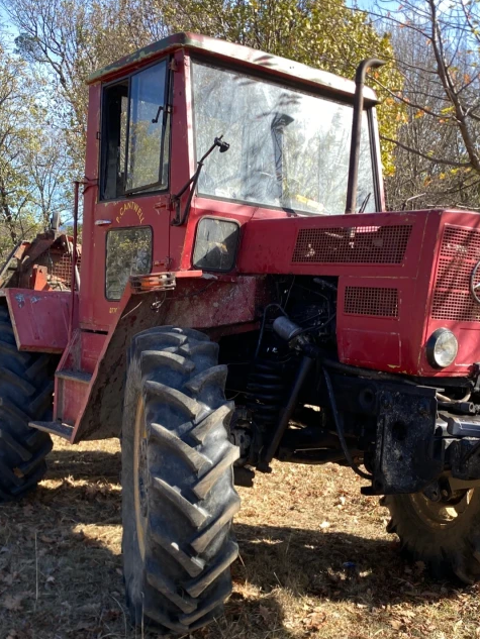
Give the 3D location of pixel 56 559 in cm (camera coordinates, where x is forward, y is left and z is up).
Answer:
(472, 111, -145)

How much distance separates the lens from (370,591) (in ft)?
14.8

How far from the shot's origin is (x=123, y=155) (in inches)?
201

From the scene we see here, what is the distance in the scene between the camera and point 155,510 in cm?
345

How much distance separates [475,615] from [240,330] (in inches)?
79.5

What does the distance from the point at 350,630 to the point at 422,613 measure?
0.50m

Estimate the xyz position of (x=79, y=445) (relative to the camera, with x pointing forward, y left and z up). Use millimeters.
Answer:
(8053, 1629, -1281)

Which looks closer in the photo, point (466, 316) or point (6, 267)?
point (466, 316)

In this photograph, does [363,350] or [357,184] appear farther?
[357,184]

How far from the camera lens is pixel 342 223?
404 cm

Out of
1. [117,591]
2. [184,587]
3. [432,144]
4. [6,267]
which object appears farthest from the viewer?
[432,144]

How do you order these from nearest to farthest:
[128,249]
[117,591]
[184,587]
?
[184,587] < [117,591] < [128,249]

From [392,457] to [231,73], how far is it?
95.5 inches

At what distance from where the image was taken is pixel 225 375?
3.79 m

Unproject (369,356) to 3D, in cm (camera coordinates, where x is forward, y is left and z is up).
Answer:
(384, -62, -18)

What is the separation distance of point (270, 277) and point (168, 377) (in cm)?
109

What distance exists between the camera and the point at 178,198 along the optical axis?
4.53 m

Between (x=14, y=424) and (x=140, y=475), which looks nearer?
(x=140, y=475)

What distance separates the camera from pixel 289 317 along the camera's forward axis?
14.5ft

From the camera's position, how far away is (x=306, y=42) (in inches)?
503

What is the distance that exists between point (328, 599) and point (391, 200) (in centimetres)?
1205

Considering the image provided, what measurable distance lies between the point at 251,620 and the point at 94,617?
80 centimetres

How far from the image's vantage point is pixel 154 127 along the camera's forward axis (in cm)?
477
